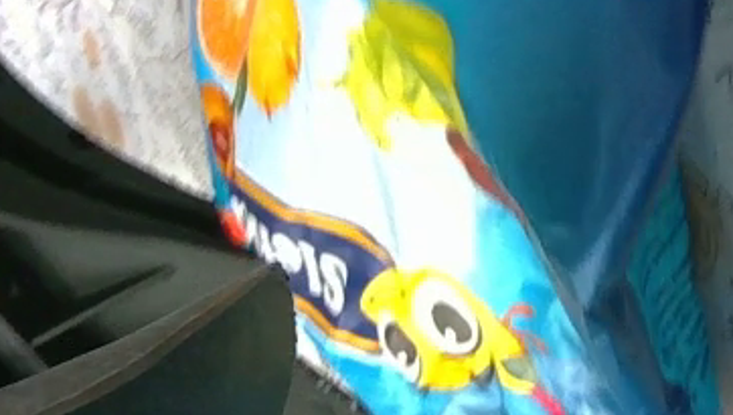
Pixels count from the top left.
**What depth does the camera see the point at (697, 162) at?**
approximately 16.9 cm

**What's the distance from my viewpoint to the point at (163, 268)?**
approximately 27.2 cm

**When you look at this photo, can you tell me which of the two, the point at (156, 41) or the point at (142, 205), is positioned farther away from the camera that took it?**
the point at (156, 41)

**Is the point at (624, 399) more remote from the camera than the point at (5, 73)? Answer yes or no.**
no

**I'd like the distance from the camera to the point at (189, 81).**
approximately 37.7 cm

**In three-dimensional space, how far apart are the point at (163, 268) and the point at (5, 73)?**
approximately 8.3 cm

**Estimate how far the point at (156, 41) lies from the point at (697, 162) in the physical scene.**
approximately 27.8 cm

